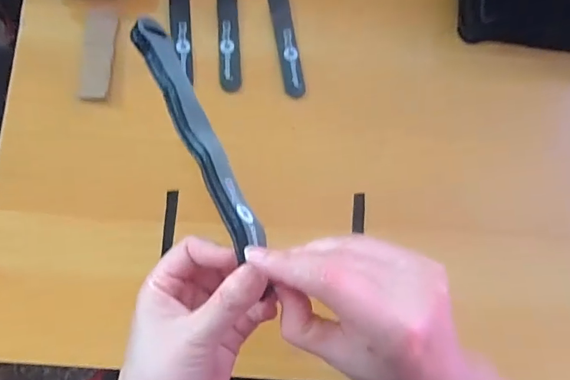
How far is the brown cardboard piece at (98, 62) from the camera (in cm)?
41.8
